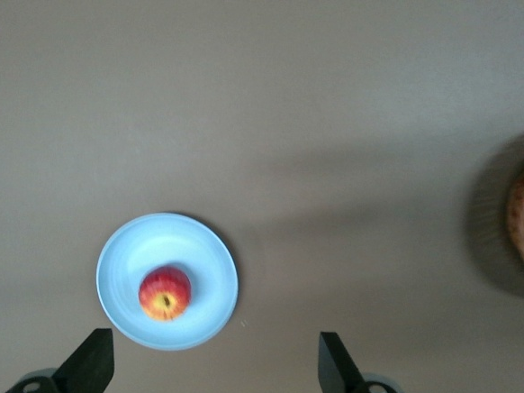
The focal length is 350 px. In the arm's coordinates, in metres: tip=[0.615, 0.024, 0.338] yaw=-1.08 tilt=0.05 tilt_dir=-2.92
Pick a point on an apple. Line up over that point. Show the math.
Apple: at (165, 293)
Going straight down, the gripper lands at: (234, 231)
Error right in the picture ~ -0.090 m
Error up in the picture ~ -0.069 m
Picture right, in the arm's axes = (cos(yaw), sin(yaw)) = (cos(-1.08), sin(-1.08)) = (0.471, -0.882)
Picture up, in the arm's axes = (-sin(yaw), cos(yaw)) = (0.882, 0.471)
Move = error right * picture right + error up * picture up = -0.090 * (0.471, -0.882) + (-0.069) * (0.882, 0.471) = (-0.103, 0.047) m
Target = tip + move = (0.615, 0.024) + (-0.103, 0.047) = (0.512, 0.071) m
Length of the move = sqrt((-0.103)**2 + 0.047**2) = 0.113 m
Lined up before moving (within 0.02 m)? 0.113 >= 0.02, so no
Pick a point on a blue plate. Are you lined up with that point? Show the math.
Blue plate: at (208, 260)
Going straight down, the gripper lands at: (234, 231)
Error right in the picture ~ -0.039 m
Error up in the picture ~ -0.041 m
Picture right, in the arm's axes = (cos(yaw), sin(yaw)) = (cos(-1.08), sin(-1.08)) = (0.471, -0.882)
Picture up, in the arm's axes = (-sin(yaw), cos(yaw)) = (0.882, 0.471)
Move = error right * picture right + error up * picture up = -0.039 * (0.471, -0.882) + (-0.041) * (0.882, 0.471) = (-0.055, 0.015) m
Target = tip + move = (0.615, 0.024) + (-0.055, 0.015) = (0.560, 0.039) m
Length of the move = sqrt((-0.055)**2 + 0.015**2) = 0.057 m
Lined up (within 0.02 m)? 0.057 >= 0.02, so no
